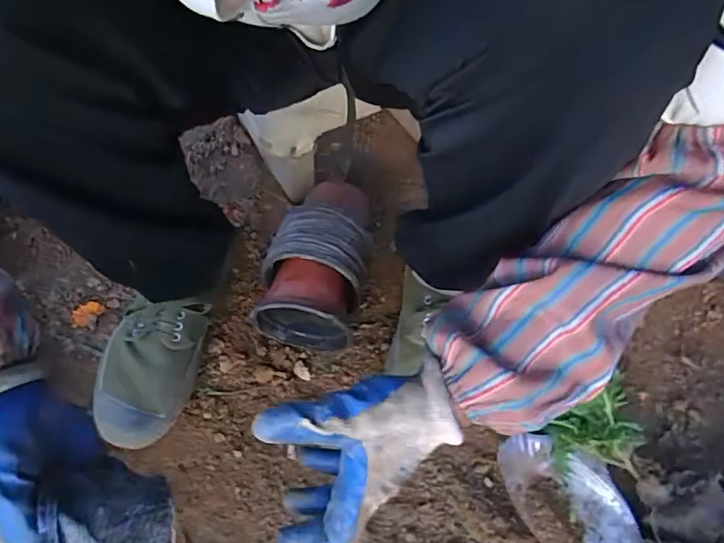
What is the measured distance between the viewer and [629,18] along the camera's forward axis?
242mm

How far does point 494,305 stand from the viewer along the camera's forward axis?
0.325 metres

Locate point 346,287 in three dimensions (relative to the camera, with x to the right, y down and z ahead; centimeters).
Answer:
(-1.6, 1.6, 48.8)

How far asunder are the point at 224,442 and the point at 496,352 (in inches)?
11.68

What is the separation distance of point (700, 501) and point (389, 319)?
316mm

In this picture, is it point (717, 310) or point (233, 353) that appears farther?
point (717, 310)

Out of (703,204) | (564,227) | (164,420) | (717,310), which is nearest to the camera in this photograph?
(703,204)

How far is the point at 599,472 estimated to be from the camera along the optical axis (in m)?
0.497

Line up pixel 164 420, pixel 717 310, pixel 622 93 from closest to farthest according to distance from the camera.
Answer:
pixel 622 93 < pixel 164 420 < pixel 717 310

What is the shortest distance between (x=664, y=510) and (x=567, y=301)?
0.293m

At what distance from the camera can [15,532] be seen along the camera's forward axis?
249mm

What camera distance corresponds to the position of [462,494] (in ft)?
1.577

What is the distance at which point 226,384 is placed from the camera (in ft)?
1.667

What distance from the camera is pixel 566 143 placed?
0.873 ft

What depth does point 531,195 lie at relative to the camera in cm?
29.4

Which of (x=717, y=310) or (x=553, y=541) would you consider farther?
(x=717, y=310)

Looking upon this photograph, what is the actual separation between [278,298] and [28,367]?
21.8 centimetres

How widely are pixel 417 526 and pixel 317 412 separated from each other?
0.239 meters

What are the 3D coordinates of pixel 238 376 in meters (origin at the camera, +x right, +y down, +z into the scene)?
(-0.128, 0.109, 0.513)

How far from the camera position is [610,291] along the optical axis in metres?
0.298

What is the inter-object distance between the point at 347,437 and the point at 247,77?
0.239 meters

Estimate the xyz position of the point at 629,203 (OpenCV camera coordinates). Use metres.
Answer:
(0.148, -0.038, 0.297)

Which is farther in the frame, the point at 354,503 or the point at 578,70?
the point at 354,503
